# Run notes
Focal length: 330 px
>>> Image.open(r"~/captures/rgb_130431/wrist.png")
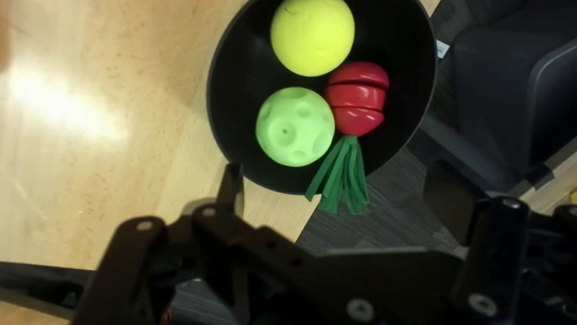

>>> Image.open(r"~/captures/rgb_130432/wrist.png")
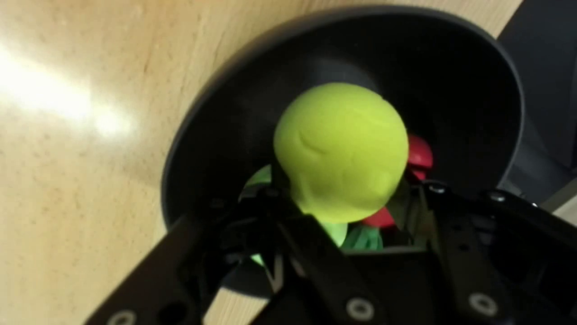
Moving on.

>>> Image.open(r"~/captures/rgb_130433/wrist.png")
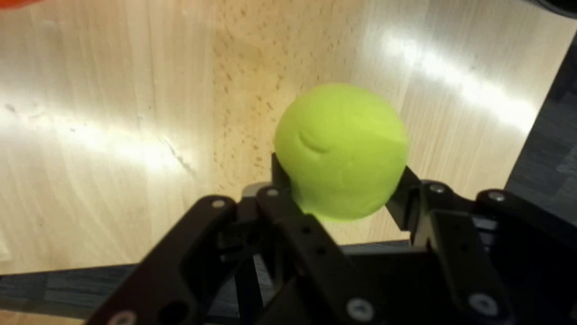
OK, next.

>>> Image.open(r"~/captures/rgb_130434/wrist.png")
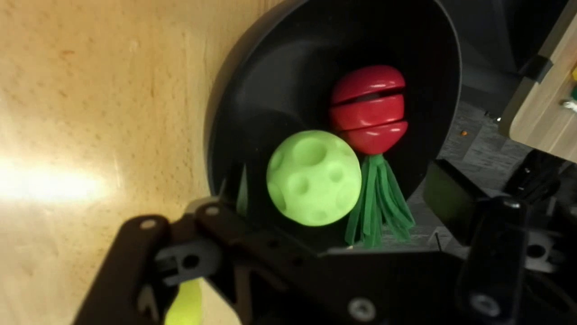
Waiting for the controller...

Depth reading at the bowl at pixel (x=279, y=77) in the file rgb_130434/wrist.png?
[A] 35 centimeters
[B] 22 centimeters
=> B
